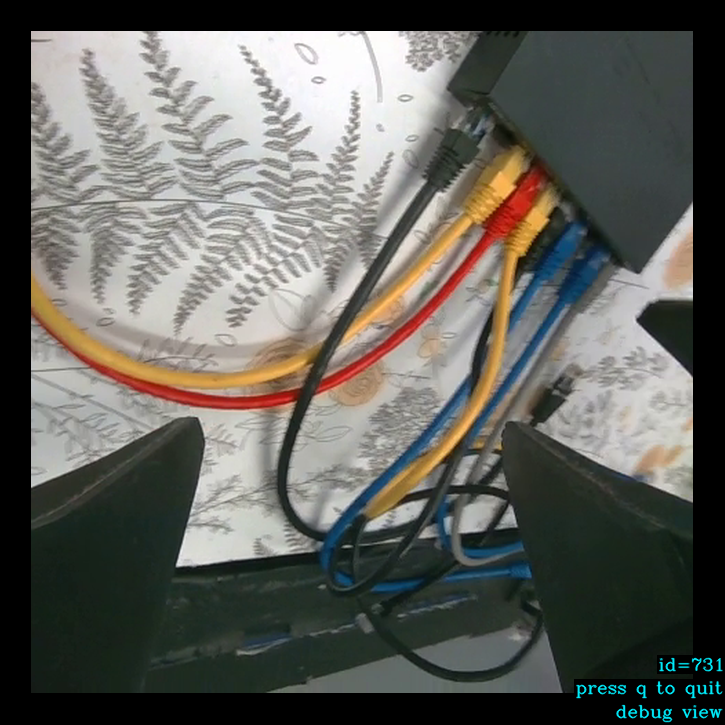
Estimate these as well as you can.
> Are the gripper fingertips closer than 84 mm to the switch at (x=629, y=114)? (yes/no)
No
